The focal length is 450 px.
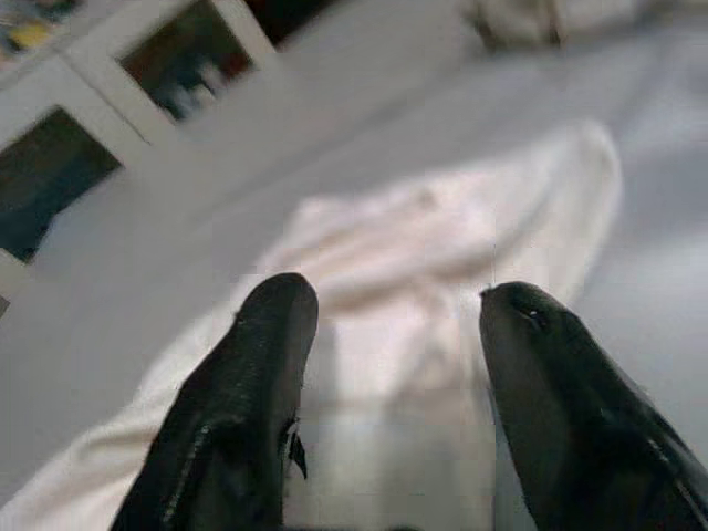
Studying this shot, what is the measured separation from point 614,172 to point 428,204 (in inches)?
2.80

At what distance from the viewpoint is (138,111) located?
0.903 m

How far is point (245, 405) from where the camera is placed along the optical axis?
0.060 meters

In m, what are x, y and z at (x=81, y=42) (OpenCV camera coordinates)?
(-0.524, -0.429, 0.850)

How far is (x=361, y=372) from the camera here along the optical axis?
0.124m

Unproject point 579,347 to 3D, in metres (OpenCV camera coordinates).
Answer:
(0.035, 0.013, 0.070)

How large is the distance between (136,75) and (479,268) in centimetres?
100.1

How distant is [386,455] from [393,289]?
0.058m

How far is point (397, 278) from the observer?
0.497ft

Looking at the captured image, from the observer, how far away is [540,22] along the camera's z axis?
26.0cm

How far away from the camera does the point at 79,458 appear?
119mm

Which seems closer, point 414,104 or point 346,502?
point 346,502

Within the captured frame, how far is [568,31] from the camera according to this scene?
25.3 cm

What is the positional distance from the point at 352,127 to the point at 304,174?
5.3 centimetres

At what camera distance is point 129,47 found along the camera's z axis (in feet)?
2.904

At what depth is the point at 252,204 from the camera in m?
0.350

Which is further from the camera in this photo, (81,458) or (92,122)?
(92,122)

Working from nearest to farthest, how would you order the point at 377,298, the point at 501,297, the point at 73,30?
1. the point at 501,297
2. the point at 377,298
3. the point at 73,30

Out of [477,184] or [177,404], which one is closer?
[177,404]

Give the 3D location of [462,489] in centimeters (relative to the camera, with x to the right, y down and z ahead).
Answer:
(2.3, 4.7, 9.4)

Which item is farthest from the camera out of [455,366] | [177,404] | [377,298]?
[377,298]

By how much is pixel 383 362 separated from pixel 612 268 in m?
0.084

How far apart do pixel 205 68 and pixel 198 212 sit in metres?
0.775
